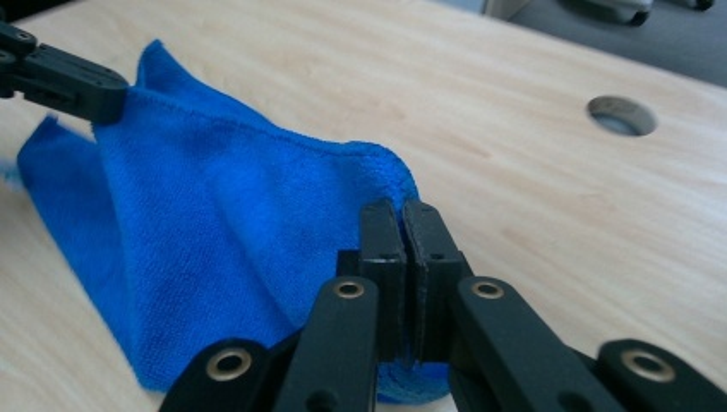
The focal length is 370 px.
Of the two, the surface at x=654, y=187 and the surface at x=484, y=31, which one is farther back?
Looks like the surface at x=484, y=31.

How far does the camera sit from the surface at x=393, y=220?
The depth is 9.9 cm.

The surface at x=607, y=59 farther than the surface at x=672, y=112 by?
4.8 cm.

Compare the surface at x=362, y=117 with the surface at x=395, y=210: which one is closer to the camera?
The surface at x=395, y=210 is the nearer one.

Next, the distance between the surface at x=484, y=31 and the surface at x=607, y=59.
That's roughly 11.4 cm.

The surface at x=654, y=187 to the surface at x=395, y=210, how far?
Somewhere around 22.1 cm.

